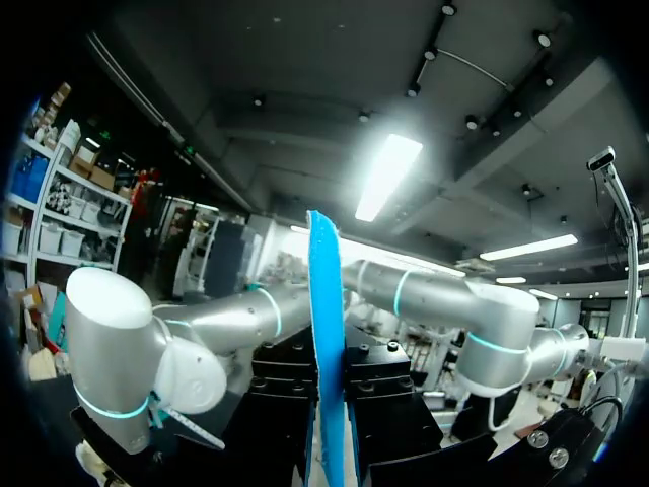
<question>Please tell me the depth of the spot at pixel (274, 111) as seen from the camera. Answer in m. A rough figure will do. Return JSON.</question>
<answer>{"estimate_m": 2.6}</answer>
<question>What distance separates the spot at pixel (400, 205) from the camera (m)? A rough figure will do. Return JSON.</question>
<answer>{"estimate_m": 4.6}</answer>
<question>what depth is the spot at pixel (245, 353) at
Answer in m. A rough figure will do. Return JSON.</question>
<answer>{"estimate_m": 1.2}</answer>
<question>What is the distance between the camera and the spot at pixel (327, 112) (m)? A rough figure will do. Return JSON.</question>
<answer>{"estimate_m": 2.4}</answer>
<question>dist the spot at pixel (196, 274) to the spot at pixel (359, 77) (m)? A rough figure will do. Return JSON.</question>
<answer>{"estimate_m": 4.3}</answer>
